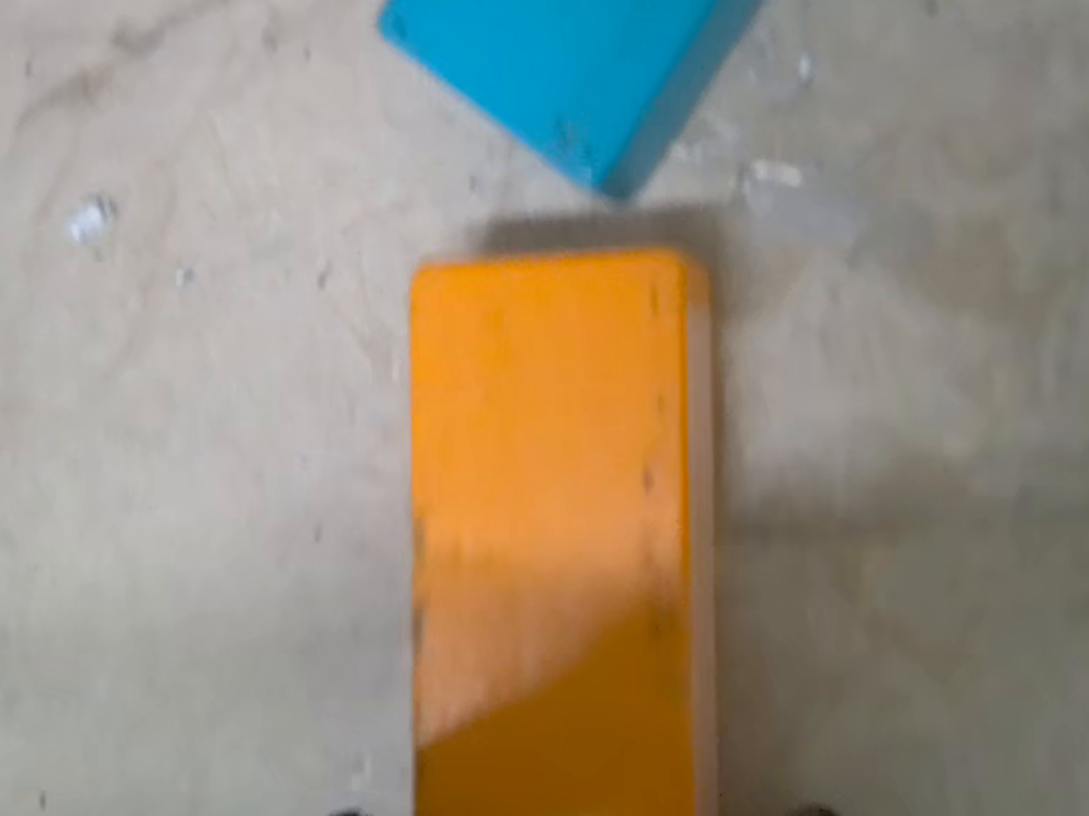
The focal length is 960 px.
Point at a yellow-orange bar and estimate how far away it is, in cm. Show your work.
Pixel: (555, 351)
Opposite edges: (415, 717), (710, 712)
Size in pixels = √((710 - 415)² + (717 - 712)²) = 295 px
Actual size ≈ 2.8 cm
Depth = focal length × actual size / size in pixels = 960 × 2.8 / 295 = 9.1 cm
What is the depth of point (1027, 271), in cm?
9.3
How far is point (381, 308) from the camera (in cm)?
11.3
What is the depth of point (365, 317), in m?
0.114
